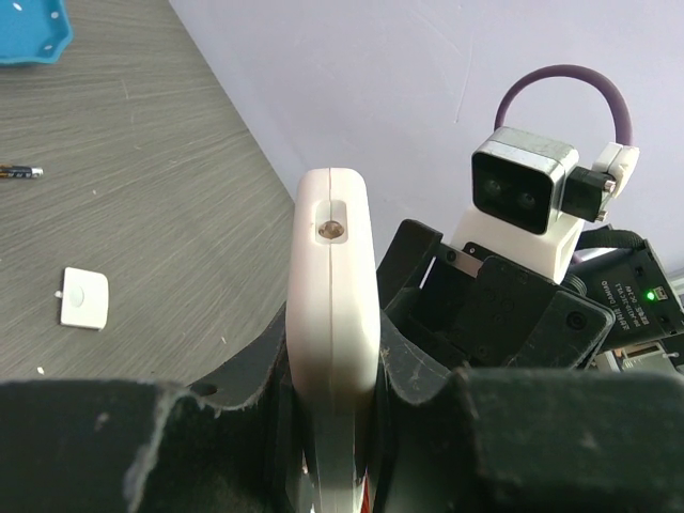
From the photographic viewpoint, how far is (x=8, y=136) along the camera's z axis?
13.33 inches

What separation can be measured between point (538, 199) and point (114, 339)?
0.333 meters

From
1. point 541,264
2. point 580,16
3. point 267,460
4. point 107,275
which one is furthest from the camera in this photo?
point 580,16

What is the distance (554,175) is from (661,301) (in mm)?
110

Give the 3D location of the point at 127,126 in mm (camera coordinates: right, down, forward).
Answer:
(-241, -148, 465)

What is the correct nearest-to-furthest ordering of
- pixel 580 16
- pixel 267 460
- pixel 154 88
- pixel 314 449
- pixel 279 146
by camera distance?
1. pixel 267 460
2. pixel 314 449
3. pixel 154 88
4. pixel 580 16
5. pixel 279 146

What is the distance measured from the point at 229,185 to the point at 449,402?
596mm

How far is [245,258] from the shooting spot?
55.7cm

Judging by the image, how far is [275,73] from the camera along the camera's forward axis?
0.716m

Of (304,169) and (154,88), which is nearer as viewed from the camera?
(154,88)

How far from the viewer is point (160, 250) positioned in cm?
43.2

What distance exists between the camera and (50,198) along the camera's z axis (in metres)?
0.348

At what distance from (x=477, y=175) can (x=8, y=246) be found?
327 millimetres

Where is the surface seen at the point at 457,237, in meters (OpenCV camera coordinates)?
(0.064, -0.012, 0.235)

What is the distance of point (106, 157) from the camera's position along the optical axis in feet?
1.373

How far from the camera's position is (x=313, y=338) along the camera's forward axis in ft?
0.250

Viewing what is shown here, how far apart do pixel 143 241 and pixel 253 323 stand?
16.3 centimetres

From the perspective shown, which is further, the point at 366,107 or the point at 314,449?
the point at 366,107

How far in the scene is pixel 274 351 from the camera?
0.324 ft

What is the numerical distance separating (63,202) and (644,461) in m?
0.422

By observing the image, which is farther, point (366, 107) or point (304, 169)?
point (304, 169)

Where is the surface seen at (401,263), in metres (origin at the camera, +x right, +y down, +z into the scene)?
(0.030, 0.002, 0.219)

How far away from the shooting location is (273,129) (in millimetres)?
756
